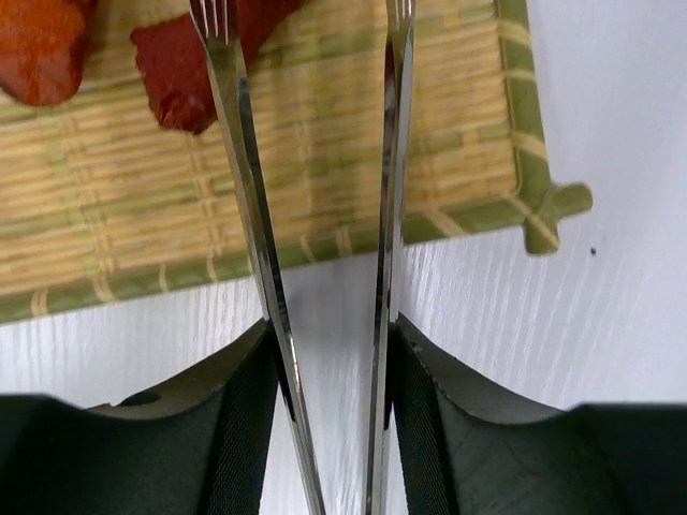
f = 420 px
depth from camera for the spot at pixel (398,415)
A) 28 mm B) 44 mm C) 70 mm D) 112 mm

D

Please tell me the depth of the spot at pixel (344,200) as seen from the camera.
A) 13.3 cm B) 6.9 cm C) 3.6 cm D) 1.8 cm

A

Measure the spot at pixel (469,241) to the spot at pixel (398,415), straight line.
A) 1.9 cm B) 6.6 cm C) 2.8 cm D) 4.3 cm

B

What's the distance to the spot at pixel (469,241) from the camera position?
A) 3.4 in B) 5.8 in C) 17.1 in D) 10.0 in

B

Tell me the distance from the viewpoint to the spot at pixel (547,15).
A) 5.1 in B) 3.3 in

A

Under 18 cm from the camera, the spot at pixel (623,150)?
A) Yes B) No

A

